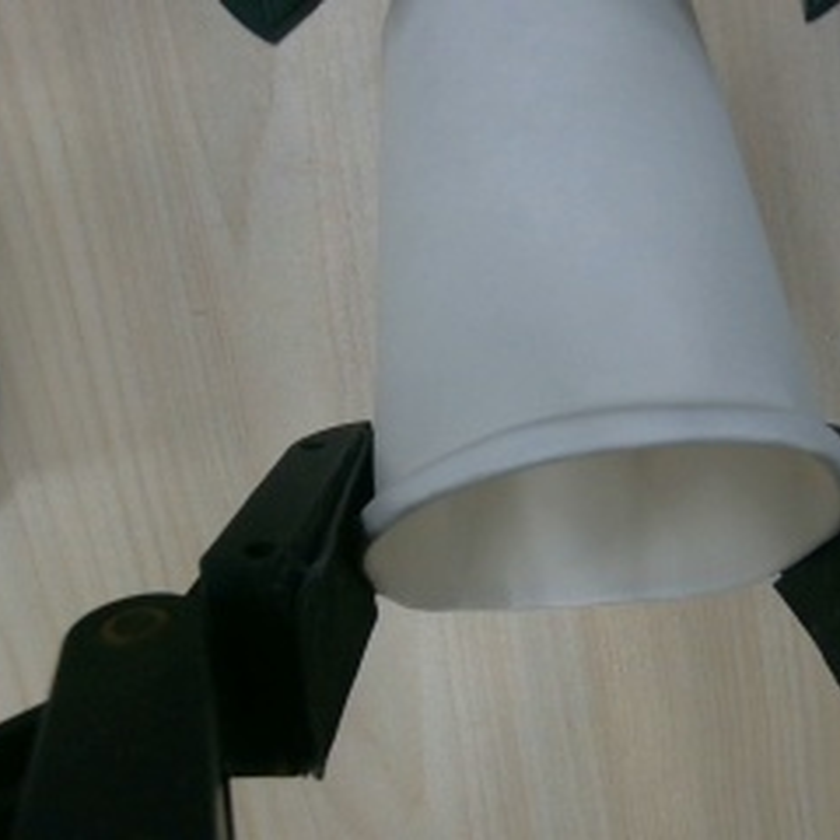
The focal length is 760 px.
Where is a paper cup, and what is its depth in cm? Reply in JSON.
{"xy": [579, 446], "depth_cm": 6.1}
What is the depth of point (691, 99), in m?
0.083
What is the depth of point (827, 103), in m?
0.172
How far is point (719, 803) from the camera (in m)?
0.196
